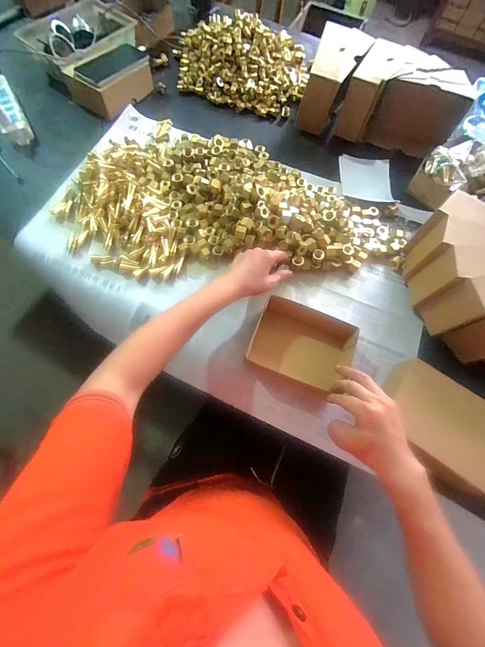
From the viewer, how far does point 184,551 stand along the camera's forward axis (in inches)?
8.34

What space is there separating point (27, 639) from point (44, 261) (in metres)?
0.520

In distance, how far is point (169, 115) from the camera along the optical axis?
658mm

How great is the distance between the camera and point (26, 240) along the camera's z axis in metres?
0.502

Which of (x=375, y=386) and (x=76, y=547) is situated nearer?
(x=76, y=547)

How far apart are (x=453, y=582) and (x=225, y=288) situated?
0.438 m

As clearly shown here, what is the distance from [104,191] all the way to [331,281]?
1.593ft

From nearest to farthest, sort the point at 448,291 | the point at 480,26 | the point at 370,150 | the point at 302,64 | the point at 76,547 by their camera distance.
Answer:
the point at 76,547
the point at 448,291
the point at 370,150
the point at 302,64
the point at 480,26

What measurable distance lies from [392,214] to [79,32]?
909mm

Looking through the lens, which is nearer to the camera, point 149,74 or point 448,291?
point 448,291

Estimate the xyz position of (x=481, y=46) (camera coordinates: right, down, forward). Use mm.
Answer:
(1570, -1810, 1721)

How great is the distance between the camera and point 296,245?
0.465 metres

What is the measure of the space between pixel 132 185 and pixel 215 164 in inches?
6.88

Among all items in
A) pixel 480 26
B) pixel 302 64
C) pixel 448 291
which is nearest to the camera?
pixel 448 291

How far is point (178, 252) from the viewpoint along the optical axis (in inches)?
19.68

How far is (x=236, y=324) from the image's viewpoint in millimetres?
478

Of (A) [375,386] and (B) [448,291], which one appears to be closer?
(A) [375,386]

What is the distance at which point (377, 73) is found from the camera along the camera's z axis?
54.3 cm

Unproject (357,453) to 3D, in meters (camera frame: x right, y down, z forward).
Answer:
(0.143, 0.162, 0.321)

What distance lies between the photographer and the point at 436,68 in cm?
53.7

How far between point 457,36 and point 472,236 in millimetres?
2503

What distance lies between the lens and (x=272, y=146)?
641 mm

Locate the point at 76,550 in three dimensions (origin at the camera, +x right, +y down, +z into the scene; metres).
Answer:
(-0.121, 0.166, 0.186)
